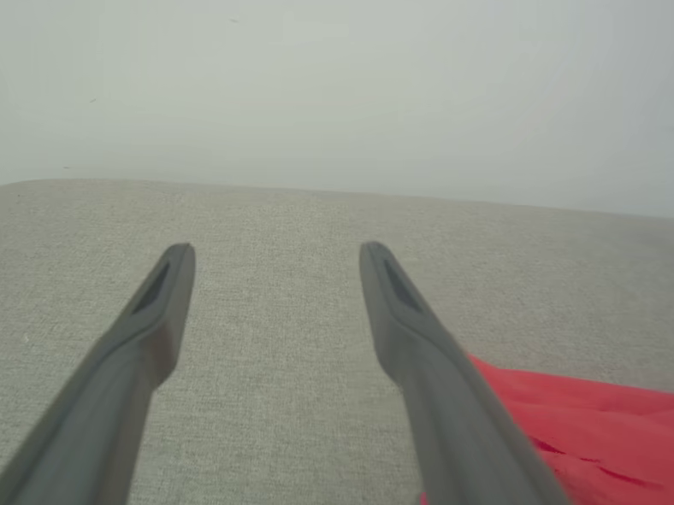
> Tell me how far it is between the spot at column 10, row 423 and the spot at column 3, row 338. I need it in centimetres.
7.0 cm
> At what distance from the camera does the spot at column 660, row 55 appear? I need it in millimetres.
578 mm
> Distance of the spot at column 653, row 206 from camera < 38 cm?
no
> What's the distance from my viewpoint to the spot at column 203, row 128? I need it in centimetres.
59.7 cm
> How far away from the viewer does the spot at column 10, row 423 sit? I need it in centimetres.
21.0 cm
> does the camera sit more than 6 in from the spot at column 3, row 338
yes
